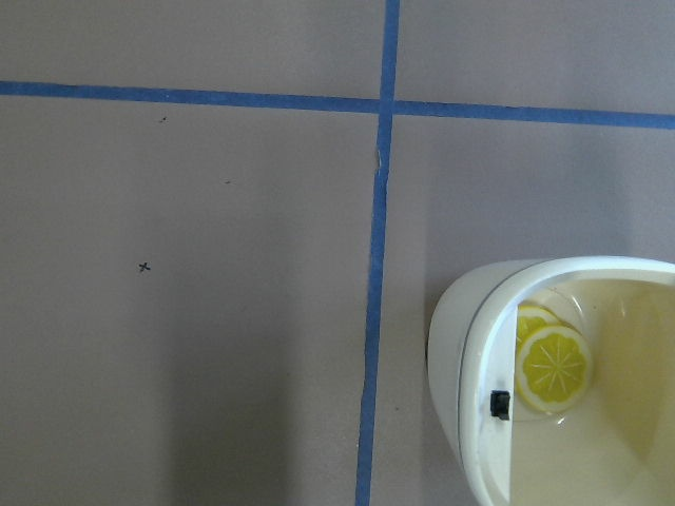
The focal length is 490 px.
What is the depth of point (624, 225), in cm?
34.8
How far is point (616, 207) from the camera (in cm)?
34.8
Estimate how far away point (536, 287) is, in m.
0.213
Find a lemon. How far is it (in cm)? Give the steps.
Location: (554, 364)
Edge pixels: (554, 325), (554, 411)
Apparent size = 411 - 325 = 86 px
True size ≈ 6.2 cm
Distance = focal length * true size / apparent size = 490 * 6.2 / 86 = 35.3 cm
